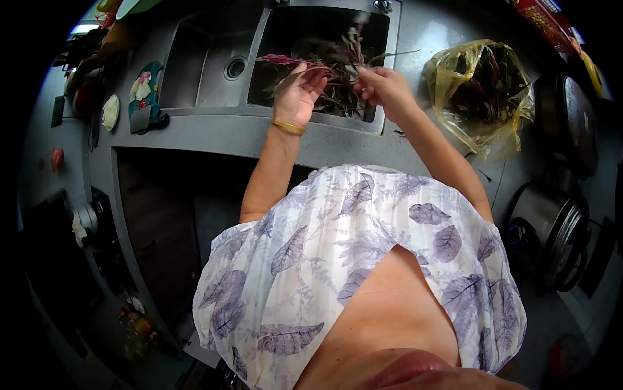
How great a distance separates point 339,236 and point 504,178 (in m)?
0.562

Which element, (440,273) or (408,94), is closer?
(440,273)

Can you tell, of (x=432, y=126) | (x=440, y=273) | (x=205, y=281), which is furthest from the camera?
(x=432, y=126)

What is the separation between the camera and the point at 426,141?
26.9 centimetres

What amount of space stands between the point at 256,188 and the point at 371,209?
0.706 feet

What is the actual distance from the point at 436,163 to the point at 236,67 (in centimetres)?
80.9

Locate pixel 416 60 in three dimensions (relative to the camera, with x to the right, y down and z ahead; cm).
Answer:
(21.6, -35.2, 34.3)

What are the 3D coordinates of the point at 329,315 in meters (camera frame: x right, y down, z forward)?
(0.003, 0.078, 0.132)

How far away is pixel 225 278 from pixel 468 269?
24.2 cm

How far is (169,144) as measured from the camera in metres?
0.476

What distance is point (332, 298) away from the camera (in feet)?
0.469

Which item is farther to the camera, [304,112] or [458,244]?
[304,112]

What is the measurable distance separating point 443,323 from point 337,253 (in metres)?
0.114

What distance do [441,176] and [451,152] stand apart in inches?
1.85

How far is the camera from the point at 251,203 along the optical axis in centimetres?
34.5

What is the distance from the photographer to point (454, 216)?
21.2cm

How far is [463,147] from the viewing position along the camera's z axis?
1.289 feet

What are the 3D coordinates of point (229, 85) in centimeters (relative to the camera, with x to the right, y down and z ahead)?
(-36.5, -47.2, 59.7)

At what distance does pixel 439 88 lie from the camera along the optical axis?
0.284m

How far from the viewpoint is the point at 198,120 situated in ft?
1.502

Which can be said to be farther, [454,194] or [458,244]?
[454,194]

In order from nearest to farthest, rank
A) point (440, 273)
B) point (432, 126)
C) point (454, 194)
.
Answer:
point (440, 273)
point (454, 194)
point (432, 126)

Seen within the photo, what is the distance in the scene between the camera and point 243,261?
0.191 metres
